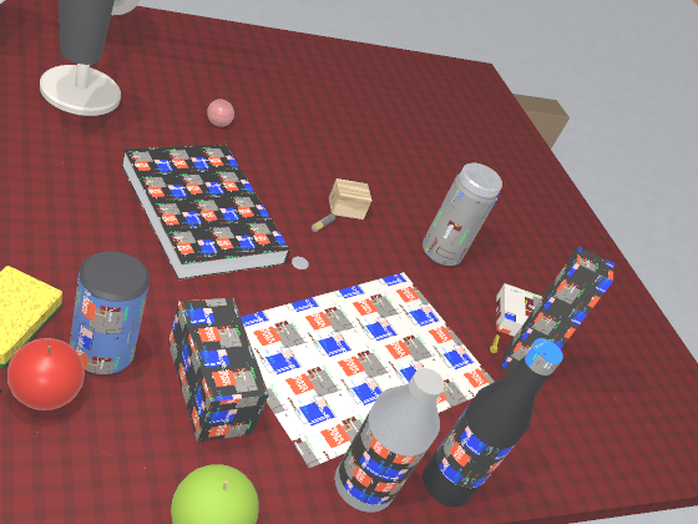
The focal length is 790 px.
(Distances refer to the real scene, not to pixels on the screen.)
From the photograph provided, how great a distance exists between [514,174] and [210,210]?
601mm

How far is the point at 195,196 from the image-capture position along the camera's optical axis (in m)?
1.033

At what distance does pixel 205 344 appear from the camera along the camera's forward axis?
804mm

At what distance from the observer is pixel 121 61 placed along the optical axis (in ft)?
4.097

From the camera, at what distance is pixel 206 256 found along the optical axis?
3.152ft

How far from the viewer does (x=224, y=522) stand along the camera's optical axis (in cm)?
68.0

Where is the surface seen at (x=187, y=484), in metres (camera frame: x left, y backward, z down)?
(0.143, -0.698, 0.198)

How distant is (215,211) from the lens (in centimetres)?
102.5

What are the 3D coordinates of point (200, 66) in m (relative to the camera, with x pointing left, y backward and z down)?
(0.243, -1.311, -0.317)

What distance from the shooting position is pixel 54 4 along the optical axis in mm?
1304

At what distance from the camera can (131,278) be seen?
2.520 ft

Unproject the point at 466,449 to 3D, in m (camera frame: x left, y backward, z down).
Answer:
(-0.118, -0.786, 0.188)

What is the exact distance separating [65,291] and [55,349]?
15.1cm

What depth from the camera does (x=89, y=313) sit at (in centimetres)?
76.3

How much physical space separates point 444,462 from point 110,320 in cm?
36.7

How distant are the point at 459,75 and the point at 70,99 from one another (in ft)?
2.585

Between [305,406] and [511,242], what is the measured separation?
506mm
